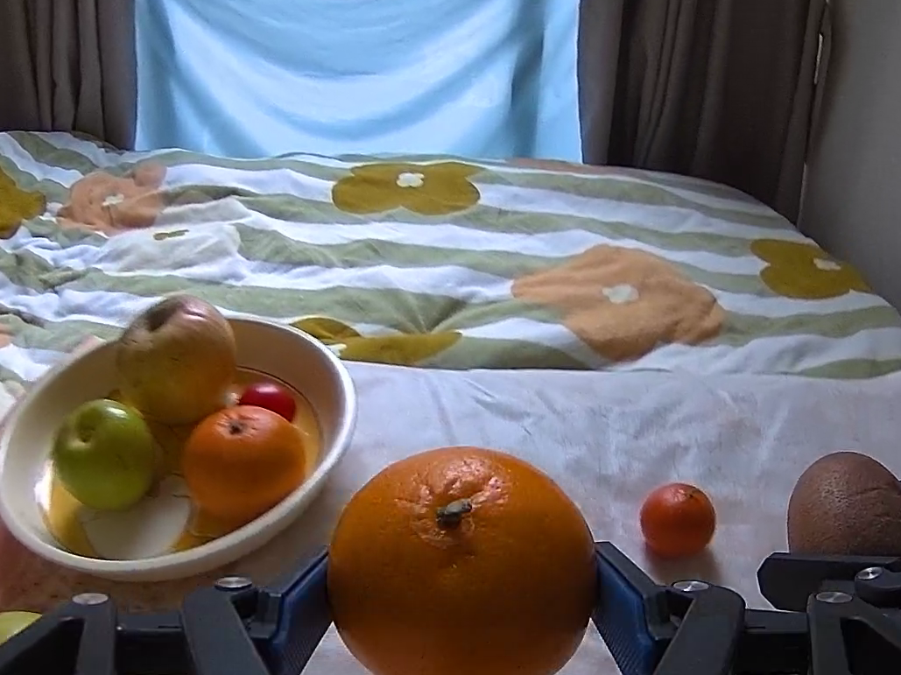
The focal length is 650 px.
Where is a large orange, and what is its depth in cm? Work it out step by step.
Pixel: (464, 573)
Opposite edges: (328, 576), (596, 576)
Span in pixels = 596 - 328 = 268 px
Actual span ≈ 5.3 cm
Distance from the camera = focal length · actual span / span in pixels = 650 · 5.3 / 268 = 12.9 cm
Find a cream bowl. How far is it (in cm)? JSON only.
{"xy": [279, 352], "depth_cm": 37.7}
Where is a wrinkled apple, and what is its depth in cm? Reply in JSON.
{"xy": [177, 352], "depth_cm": 31.2}
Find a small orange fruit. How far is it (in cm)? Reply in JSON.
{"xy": [678, 514], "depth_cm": 28.8}
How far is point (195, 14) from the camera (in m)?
1.29
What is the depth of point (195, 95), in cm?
142.6
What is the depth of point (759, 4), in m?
1.14
